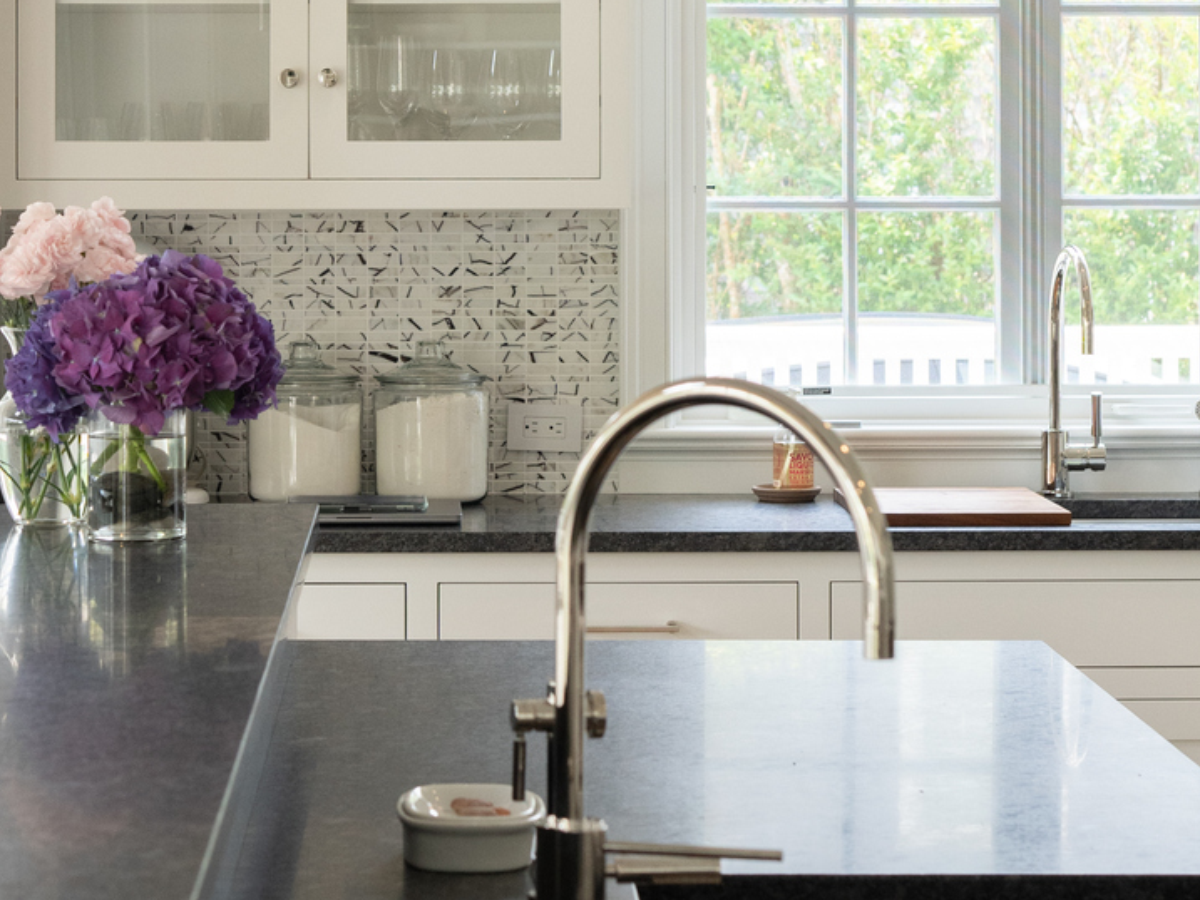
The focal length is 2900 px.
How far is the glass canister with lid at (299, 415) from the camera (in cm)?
441.4
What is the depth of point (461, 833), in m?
2.143
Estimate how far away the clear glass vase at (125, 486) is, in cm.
276.8
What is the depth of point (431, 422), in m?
4.418
